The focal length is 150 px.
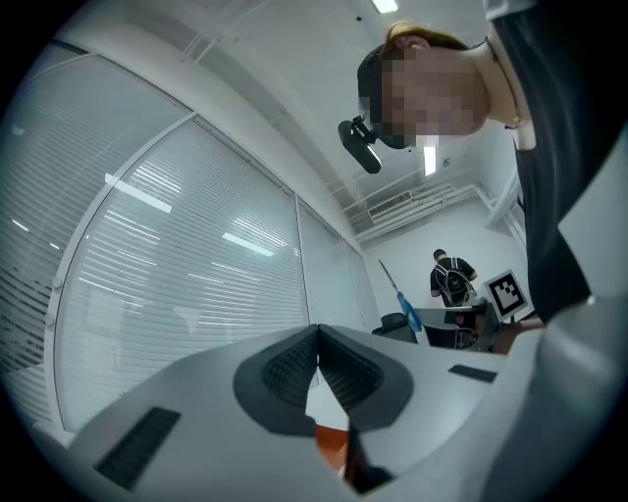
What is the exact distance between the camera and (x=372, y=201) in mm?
2940

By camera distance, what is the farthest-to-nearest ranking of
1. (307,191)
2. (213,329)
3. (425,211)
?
(425,211) → (307,191) → (213,329)

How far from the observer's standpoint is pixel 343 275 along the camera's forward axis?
1.698 metres

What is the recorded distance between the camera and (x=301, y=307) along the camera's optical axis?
0.884 meters

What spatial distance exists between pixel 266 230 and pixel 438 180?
339.7cm

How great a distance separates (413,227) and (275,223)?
304.9 centimetres

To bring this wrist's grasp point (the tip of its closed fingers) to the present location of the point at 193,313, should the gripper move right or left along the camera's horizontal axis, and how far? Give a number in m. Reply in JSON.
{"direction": "left", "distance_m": 0.419}

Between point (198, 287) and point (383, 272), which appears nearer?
point (198, 287)

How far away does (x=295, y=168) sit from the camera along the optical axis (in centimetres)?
171.0

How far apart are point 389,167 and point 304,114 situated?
170.0cm

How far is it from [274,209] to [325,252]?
0.682 m

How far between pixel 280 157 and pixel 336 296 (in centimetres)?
157.4

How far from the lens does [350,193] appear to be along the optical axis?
8.886 ft

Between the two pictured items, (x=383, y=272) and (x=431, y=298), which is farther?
(x=383, y=272)

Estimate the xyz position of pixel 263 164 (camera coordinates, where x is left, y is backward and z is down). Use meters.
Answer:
(0.428, -1.110, -0.743)

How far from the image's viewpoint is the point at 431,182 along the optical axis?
234.3 centimetres

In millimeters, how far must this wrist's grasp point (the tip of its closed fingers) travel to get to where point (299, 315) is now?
810

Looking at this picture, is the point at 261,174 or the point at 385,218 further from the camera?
the point at 385,218

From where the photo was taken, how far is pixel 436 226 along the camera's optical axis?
8.341ft

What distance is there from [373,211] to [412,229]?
1.042 meters

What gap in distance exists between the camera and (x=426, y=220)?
2.722 meters

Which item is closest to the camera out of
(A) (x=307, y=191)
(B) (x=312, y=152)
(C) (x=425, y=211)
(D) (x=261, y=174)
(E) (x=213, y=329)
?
(E) (x=213, y=329)

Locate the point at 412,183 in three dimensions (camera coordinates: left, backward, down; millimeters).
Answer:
(-2023, -2553, -1397)

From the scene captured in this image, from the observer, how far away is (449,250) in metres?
2.240

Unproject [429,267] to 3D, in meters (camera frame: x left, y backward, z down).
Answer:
(-2.166, -2.365, 0.294)

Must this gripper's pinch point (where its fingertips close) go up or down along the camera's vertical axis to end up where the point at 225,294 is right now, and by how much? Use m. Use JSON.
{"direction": "down", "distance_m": 0.120}

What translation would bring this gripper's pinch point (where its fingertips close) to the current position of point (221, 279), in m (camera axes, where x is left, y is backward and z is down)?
(0.387, -0.432, 0.063)
